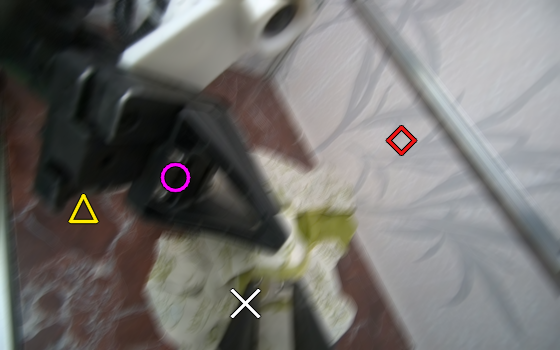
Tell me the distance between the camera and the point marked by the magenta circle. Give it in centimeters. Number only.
11.0
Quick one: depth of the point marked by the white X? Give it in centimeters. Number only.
7.6
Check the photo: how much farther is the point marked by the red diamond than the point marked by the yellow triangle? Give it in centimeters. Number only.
31.6
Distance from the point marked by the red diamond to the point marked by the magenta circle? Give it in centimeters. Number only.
66.2
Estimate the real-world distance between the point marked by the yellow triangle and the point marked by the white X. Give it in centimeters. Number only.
32.5
